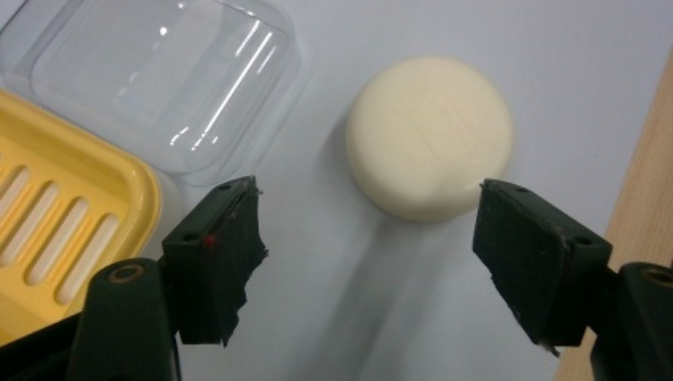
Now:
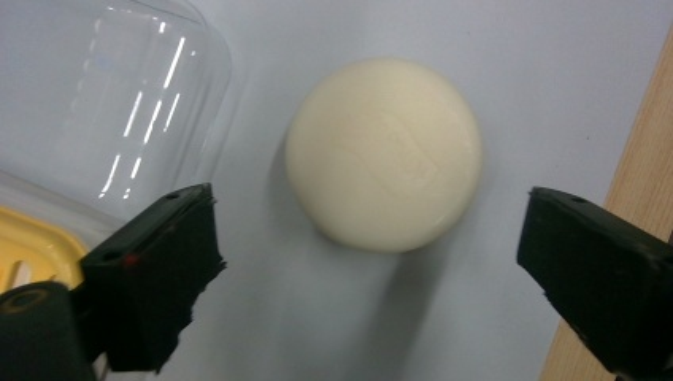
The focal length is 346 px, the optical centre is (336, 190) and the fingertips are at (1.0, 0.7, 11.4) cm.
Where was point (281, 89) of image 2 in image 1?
[345, 81]
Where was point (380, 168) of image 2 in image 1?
[432, 133]
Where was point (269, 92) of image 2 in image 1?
[333, 83]
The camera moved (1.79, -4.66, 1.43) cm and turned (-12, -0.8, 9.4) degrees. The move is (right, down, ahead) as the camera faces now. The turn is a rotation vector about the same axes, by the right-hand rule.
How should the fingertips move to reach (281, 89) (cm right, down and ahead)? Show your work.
Same point in image 1: (345, 81)
Lens distortion: small
Without the rotation = (345, 81) rotated by (12, 0.8, -9.4) degrees = (325, -6)
Disparity in y = -6 - 89 = -95 px
Pixels from centre = -6 - 190 = -196 px
Depth = (focal length * move down - pixels from centre * move ahead) / disparity = (346 * (-4.66) - (-196) * 1.43) / (-95) = (-1612.36 - (-280.28)) / (-95) = -1332.08 / (-95) = 14.0 cm
Right of the camera = (x - centre x) * depth / focal length = (281 - 336) * 14.0 / 346 = -2.2 cm
Down from the camera = (y - centre y) * depth / focal length = (89 - 190) * 14.0 / 346 = -4.1 cm
From the fingertips = (right, down, depth) - fingertips = (-2.2, -4.1, 14.0) - (1.0, 0.7, 11.4) = (-3.2, -4.8, 2.6) cm
If I closed now, would that point be between the fingertips? no
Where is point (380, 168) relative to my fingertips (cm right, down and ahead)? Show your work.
Same point in image 1: (432, 133)
Lens distortion: small
Without the rotation = (432, 133) rotated by (12, 0.8, -9.4) degrees = (426, 38)
Disparity in y = 38 - 168 = -130 px
Pixels from centre = 38 - 190 = -152 px
Depth = (focal length * move down - pixels from centre * move ahead) / disparity = (346 * (-4.66) - (-152) * 1.43) / (-130) = (-1612.36 - (-217.36)) / (-130) = -1395 / (-130) = 10.7 cm
Right of the camera = (x - centre x) * depth / focal length = (380 - 336) * 10.7 / 346 = 1.4 cm
Down from the camera = (y - centre y) * depth / focal length = (168 - 190) * 10.7 / 346 = -0.7 cm
From the fingertips = (right, down, depth) - fingertips = (1.4, -0.7, 10.7) - (1.0, 0.7, 11.4) = (0.4, -1.4, -0.7) cm
If I closed now, would that point be between the fingertips? maybe
